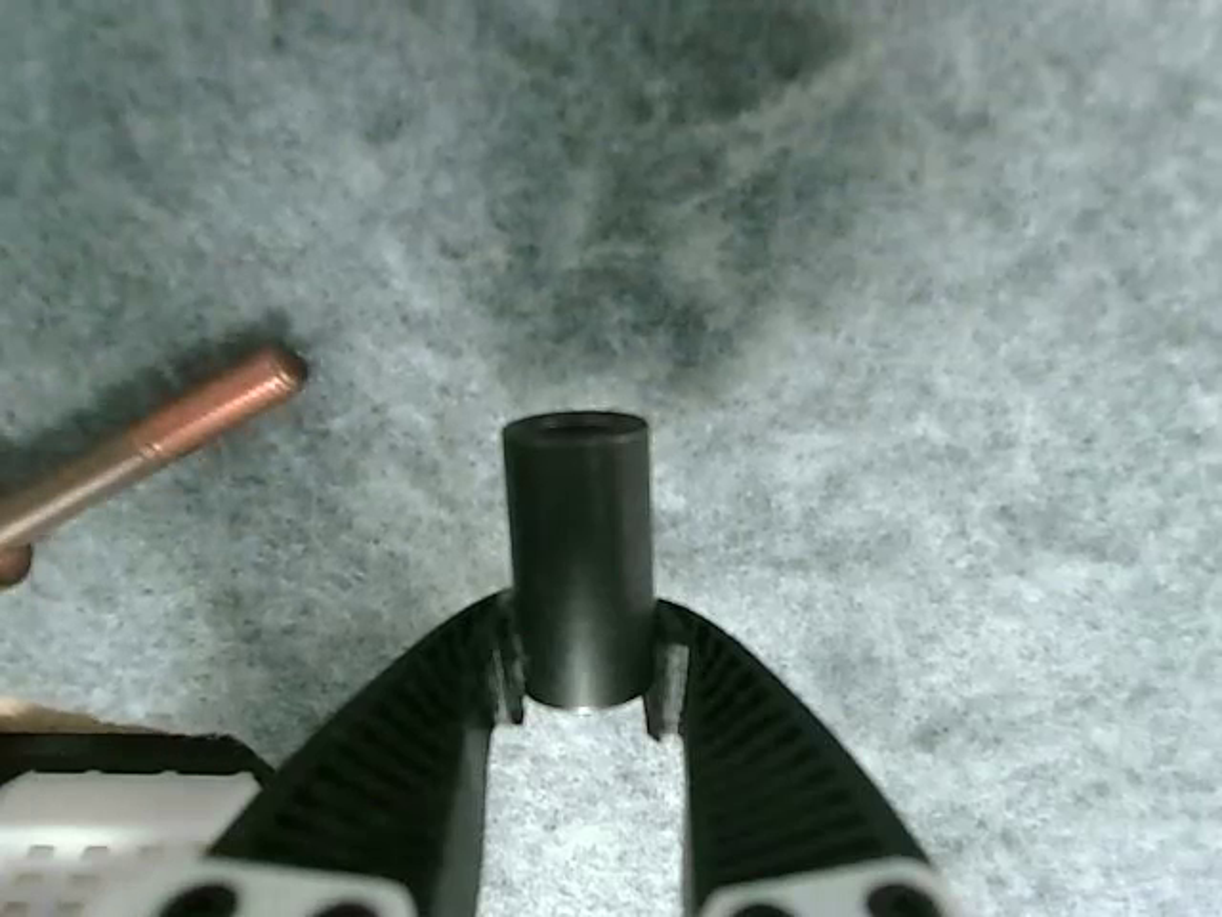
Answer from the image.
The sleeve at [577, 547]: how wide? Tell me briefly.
About 0.7 inches across.

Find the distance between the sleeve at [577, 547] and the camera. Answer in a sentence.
The sleeve at [577, 547] sits about 4.3 inches away.

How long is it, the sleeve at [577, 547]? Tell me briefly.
Maybe 1.6 inches.

